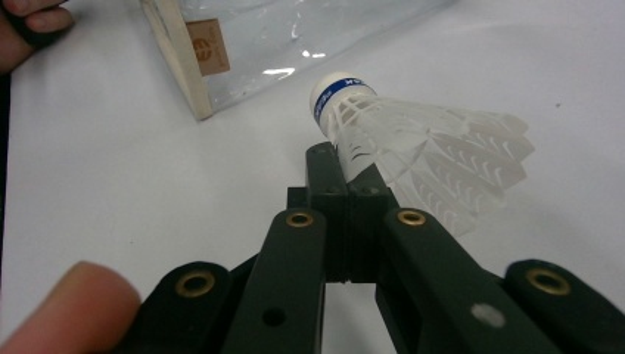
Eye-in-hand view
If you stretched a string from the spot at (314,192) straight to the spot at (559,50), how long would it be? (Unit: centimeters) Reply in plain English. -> The spot at (314,192) and the spot at (559,50) are 19.6cm apart.
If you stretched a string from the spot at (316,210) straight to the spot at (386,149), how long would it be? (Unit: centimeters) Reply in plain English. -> The spot at (316,210) and the spot at (386,149) are 3.5cm apart.
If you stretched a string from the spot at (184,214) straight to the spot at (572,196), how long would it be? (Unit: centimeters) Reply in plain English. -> The spot at (184,214) and the spot at (572,196) are 18.4cm apart.
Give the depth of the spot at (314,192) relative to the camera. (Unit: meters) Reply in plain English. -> The z-distance from the camera to the spot at (314,192) is 0.084m.
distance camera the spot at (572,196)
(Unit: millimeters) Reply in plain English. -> Looking through the camera, the spot at (572,196) is about 138mm away.
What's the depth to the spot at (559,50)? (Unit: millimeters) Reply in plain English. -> In this image, the depth of the spot at (559,50) is roughly 188mm.
